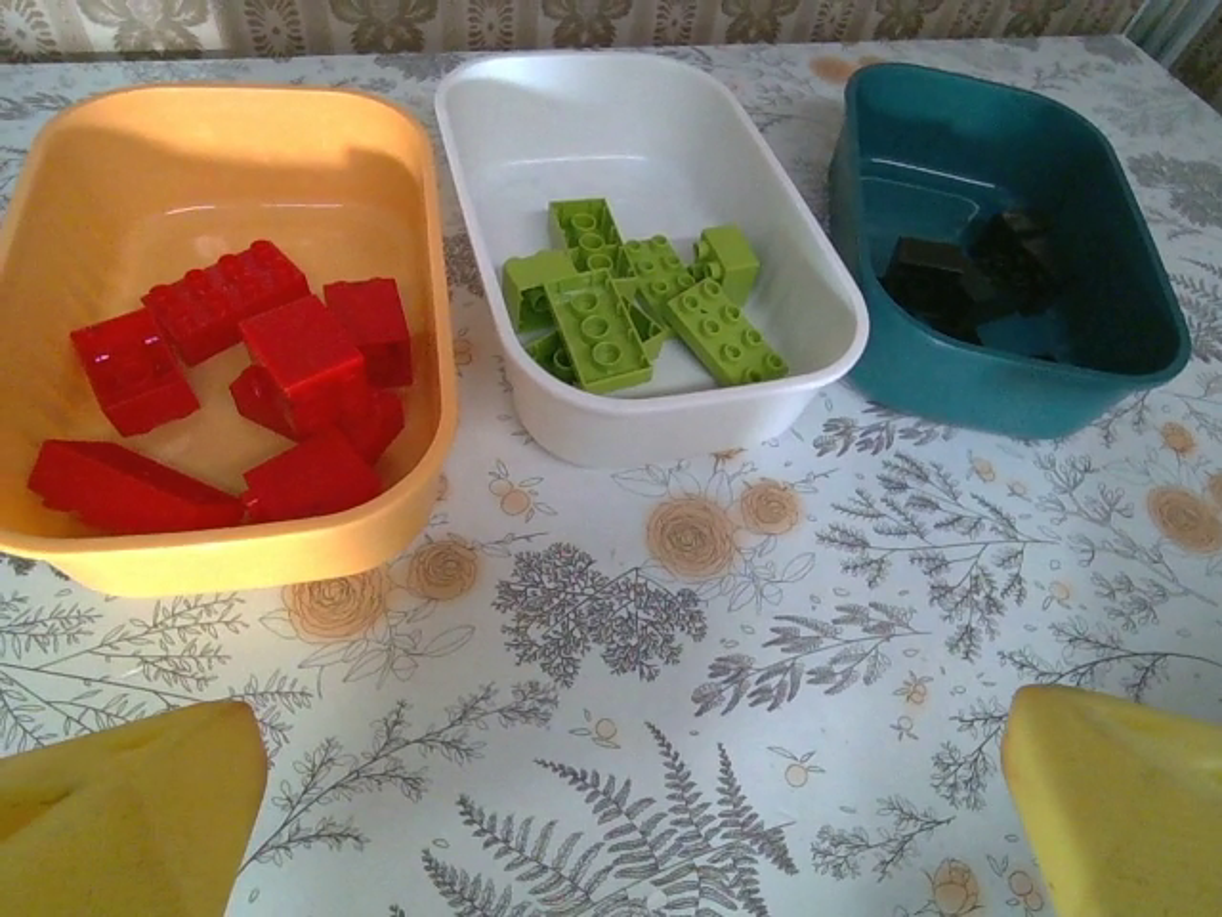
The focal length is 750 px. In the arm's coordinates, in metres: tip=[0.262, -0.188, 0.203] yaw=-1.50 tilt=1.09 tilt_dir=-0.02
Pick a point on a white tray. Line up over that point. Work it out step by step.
White tray: pixel (638, 132)
Spot straight below the gripper: (535, 896)
Offset right in the image ≈ 0.034 m
Offset up in the image ≈ 0.394 m
Image right, in the arm's axes = (cos(yaw), sin(yaw)) = (cos(-1.50), sin(-1.50)) = (0.071, -0.997)
Image up, in the arm's axes = (-sin(yaw), cos(yaw)) = (0.997, 0.071)
Move = offset right · image right + offset up · image up = 0.034 · (0.071, -0.997) + 0.394 · (0.997, 0.071) = (0.395, -0.006) m
New position = tip + move = (0.262, -0.188) + (0.395, -0.006) = (0.657, -0.194) m
Distance to move = √(0.395² + (-0.006)²) = 0.395 m
Lined up to begin with (within 0.02 m)? 0.395 ≥ 0.02, so no
